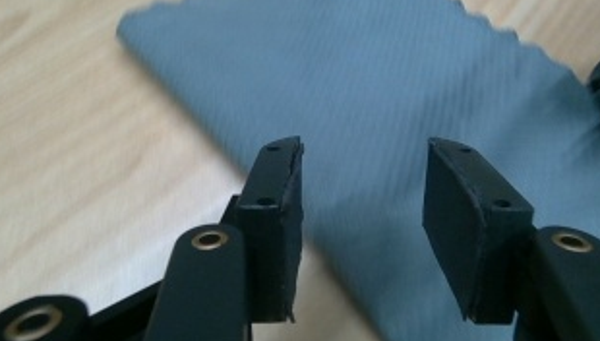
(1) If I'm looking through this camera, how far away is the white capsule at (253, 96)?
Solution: I don't see the white capsule anywhere in the frame.
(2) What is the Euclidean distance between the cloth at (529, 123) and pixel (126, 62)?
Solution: I get 14.8 cm.
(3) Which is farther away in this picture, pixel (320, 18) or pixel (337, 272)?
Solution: Pixel (320, 18), by depth.
